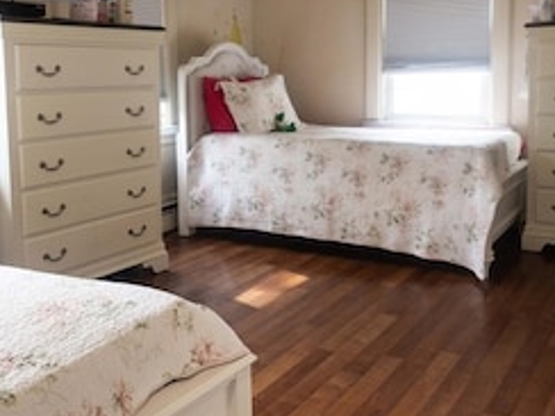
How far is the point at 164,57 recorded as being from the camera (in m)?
4.21

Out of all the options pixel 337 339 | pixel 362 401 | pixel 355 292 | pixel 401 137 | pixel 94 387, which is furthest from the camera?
pixel 401 137

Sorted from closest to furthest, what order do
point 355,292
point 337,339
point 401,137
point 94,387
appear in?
point 94,387 → point 337,339 → point 355,292 → point 401,137

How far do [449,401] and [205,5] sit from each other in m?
3.21

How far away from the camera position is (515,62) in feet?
13.4

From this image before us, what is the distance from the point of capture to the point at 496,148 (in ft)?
11.1

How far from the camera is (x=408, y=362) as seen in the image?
243 centimetres

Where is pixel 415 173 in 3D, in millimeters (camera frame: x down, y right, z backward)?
(-176, 689, -3411)

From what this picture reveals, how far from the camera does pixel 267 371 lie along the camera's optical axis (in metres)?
2.37

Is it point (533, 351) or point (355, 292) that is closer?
point (533, 351)

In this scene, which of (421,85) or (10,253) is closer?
(10,253)

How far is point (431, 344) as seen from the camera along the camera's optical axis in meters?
2.58

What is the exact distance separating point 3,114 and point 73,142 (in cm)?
34

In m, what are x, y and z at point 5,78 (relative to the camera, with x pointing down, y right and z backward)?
(-0.50, -1.04, -2.62)

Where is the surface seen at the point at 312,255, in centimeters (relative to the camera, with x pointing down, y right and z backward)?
(25, 19, -376)

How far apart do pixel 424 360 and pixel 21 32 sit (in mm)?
1950

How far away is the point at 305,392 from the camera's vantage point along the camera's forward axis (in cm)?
223

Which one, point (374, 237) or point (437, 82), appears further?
point (437, 82)

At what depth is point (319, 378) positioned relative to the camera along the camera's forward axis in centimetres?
232

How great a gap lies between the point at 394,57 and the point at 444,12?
17.4 inches

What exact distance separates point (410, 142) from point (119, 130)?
1470 millimetres

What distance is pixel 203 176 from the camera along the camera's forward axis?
13.4 feet

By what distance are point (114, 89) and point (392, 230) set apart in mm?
1528
